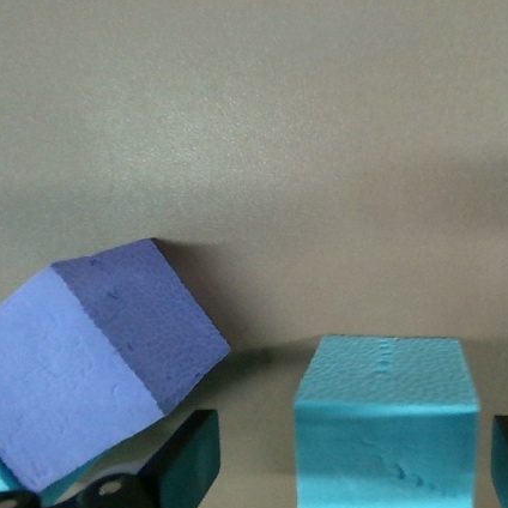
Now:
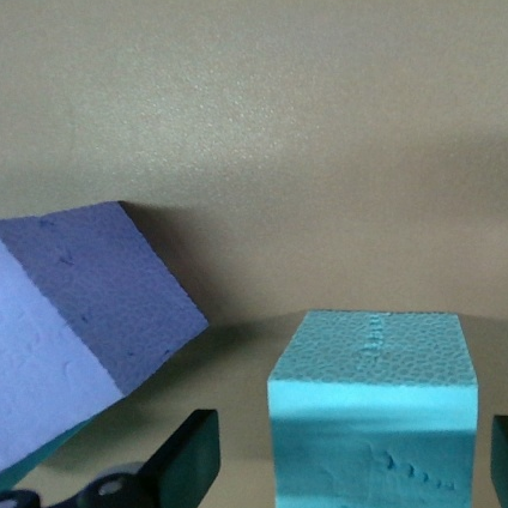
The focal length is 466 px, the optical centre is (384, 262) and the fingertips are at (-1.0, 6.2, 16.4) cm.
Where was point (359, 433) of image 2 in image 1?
[373, 448]
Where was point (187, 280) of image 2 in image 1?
[212, 309]
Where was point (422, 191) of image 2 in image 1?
[426, 220]
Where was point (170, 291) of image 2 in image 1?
[197, 320]
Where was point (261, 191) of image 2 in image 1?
[278, 225]
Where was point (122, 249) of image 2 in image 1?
[157, 283]
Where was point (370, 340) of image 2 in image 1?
[381, 364]
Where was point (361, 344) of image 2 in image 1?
[373, 367]
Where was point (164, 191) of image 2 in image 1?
[192, 228]
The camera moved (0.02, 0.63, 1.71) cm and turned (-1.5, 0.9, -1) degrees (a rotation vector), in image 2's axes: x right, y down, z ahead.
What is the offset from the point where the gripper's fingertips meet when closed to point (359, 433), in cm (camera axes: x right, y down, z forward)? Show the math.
In image 1: (373, 448)
Lens distortion: small
Corrected for the turn = (373, 448) rotated by (1.5, -0.9, 1) degrees = (363, 434)
Shift in x = 363 - 359 = 4 px, too small to triangulate
Estimated depth ≈ 12.8 cm
Right of the camera = (x - centre x) × depth / focal length = (359 - 384) × 12.8 / 466 = -0.7 cm
Down from the camera = (y - centre y) × depth / focal length = (433 - 262) × 12.8 / 466 = 4.7 cm
Offset = (right, down, depth) - fingertips = (-0.7, 4.7, 12.8) - (-1.0, 6.2, 16.4) = (0.3, -1.5, -3.6) cm
Between the fingers? no
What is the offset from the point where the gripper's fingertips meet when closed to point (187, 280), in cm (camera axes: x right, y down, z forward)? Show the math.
In image 1: (212, 309)
Lens distortion: small, but the shift is too small to rely on once the turn is undone
Estimated depth ≈ 18.3 cm
Right of the camera = (x - centre x) × depth / focal length = (187 - 384) × 18.3 / 466 = -7.7 cm
Down from the camera = (y - centre y) × depth / focal length = (280 - 262) × 18.3 / 466 = 0.7 cm
Offset = (right, down, depth) - fingertips = (-7.7, 0.7, 18.3) - (-1.0, 6.2, 16.4) = (-6.7, -5.5, 1.9) cm
Between the fingers? no
